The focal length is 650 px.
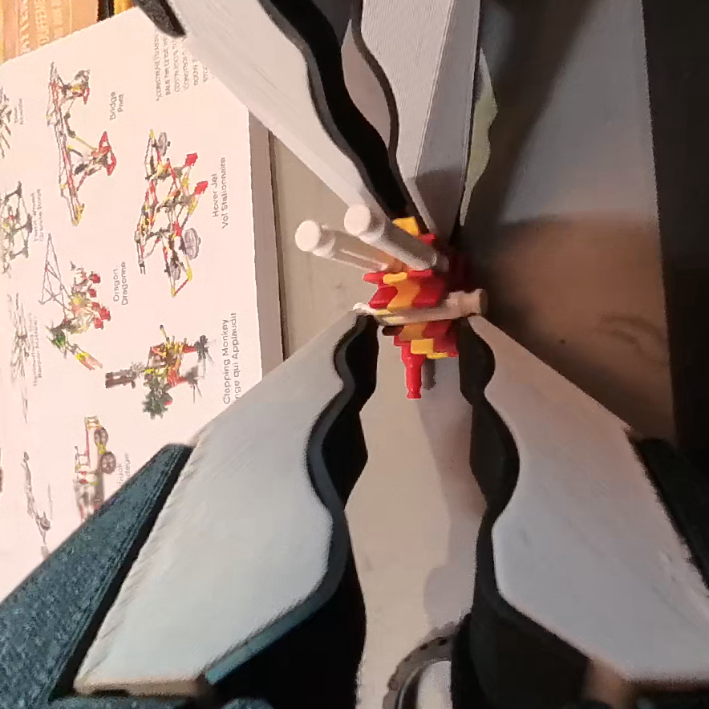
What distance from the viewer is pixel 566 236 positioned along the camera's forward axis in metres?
0.14

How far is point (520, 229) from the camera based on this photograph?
152mm

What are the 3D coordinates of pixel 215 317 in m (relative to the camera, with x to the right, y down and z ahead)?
(-0.038, -0.011, 0.200)

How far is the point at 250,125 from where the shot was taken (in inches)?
7.78

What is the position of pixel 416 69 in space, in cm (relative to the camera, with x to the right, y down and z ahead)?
(1.3, -5.2, 11.9)

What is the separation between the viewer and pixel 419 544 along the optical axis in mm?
165

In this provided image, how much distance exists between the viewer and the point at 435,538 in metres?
0.16

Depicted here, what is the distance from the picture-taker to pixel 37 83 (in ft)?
0.82

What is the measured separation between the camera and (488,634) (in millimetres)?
70

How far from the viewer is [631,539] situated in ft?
0.24

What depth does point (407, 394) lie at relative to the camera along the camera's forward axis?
0.16 metres
